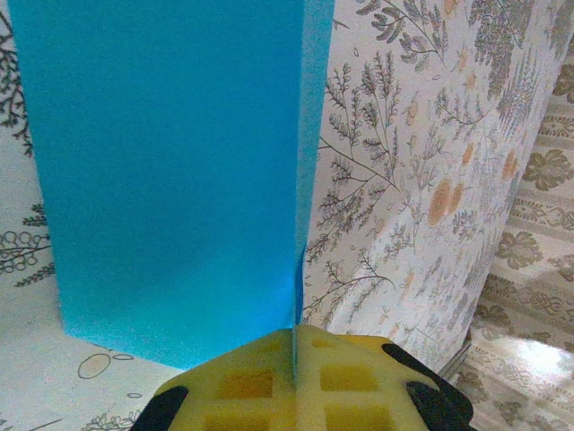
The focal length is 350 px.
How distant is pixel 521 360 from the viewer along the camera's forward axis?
59.9 cm

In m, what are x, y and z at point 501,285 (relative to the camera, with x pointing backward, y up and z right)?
(-0.617, -0.124, 0.377)

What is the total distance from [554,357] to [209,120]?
711 mm

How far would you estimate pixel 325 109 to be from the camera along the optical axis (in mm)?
141

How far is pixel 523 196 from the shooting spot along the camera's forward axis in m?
0.591

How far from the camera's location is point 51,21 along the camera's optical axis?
66 millimetres

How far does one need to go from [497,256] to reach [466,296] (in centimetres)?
18.4

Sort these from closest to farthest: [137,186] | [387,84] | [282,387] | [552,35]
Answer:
[282,387], [137,186], [387,84], [552,35]

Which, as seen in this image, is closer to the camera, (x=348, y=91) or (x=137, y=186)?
(x=137, y=186)

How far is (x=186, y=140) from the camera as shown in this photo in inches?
3.28

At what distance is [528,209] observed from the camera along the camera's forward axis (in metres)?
0.586

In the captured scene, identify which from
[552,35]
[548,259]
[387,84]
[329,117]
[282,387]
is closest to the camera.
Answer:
[282,387]

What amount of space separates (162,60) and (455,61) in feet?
0.681

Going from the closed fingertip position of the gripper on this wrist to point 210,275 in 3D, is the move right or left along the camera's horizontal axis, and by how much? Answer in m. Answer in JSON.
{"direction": "left", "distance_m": 0.025}

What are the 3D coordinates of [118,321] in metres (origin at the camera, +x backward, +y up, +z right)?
(-0.095, -0.029, -0.047)

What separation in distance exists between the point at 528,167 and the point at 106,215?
0.677m

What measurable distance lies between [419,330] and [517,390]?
0.409 meters

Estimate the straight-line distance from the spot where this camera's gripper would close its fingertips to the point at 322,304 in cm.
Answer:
9.6

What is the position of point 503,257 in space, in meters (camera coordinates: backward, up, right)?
(-0.615, -0.073, 0.379)

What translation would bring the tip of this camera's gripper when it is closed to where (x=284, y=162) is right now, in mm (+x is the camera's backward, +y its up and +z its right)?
(-1, 49, -3)

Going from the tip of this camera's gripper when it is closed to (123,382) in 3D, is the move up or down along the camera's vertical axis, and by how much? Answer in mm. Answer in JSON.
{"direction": "down", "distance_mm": 18}

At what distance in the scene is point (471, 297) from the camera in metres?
0.517

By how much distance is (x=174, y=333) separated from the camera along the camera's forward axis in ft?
0.340

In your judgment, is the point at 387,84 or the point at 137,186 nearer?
the point at 137,186

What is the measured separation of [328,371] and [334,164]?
0.103 metres

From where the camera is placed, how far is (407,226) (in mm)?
245

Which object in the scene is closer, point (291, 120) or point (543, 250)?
point (291, 120)
